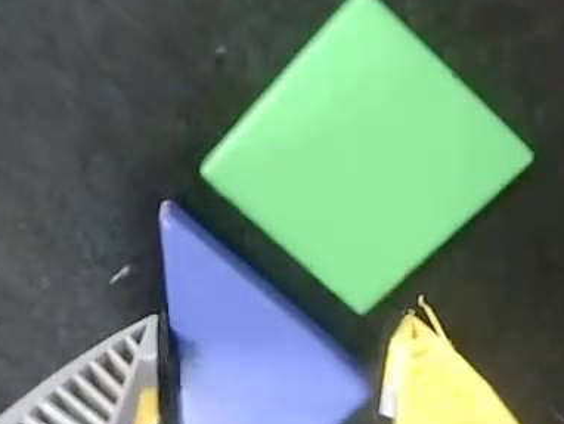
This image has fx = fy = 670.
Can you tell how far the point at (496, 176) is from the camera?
Approximately 10.1 centimetres.

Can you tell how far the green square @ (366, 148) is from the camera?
Approximately 9.9 centimetres.

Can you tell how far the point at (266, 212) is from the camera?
Approximately 10.1 centimetres.

